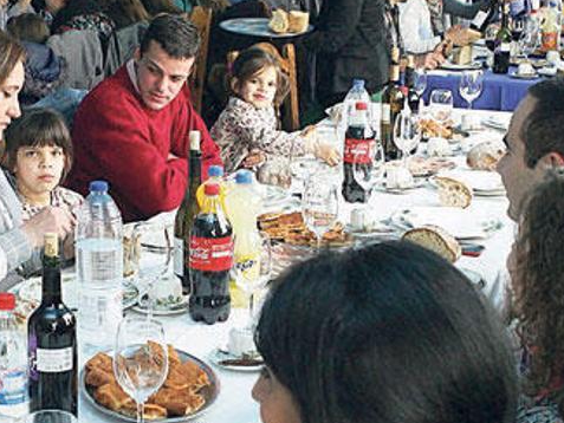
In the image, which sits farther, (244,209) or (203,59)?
(203,59)

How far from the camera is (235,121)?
3.79 meters

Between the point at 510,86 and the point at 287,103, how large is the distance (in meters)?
1.06

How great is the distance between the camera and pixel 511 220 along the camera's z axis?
269cm

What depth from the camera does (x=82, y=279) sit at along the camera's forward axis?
2126mm

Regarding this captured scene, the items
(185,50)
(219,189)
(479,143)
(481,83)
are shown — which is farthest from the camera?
(481,83)

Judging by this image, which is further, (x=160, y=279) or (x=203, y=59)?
(x=203, y=59)

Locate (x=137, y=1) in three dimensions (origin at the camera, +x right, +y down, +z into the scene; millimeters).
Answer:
(-782, -1138, 5832)

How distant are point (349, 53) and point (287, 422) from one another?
14.1ft

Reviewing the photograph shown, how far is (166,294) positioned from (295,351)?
1.20 meters

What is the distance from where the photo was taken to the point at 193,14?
252 inches

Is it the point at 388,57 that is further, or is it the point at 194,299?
the point at 388,57

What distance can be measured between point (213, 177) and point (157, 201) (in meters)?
1.07

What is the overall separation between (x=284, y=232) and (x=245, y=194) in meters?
0.32

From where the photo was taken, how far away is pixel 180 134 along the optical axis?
11.5 feet

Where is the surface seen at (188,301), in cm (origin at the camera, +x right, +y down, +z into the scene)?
(-19, 18, 216)

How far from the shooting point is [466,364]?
99cm

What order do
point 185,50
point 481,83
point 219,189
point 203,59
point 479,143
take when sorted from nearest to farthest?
1. point 219,189
2. point 185,50
3. point 479,143
4. point 481,83
5. point 203,59

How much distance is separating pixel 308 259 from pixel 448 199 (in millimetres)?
1906

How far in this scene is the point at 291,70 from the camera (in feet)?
15.7

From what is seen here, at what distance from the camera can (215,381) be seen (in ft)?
5.90

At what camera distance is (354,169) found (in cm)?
296

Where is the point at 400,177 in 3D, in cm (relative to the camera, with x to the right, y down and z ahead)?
(34, -10, 314)
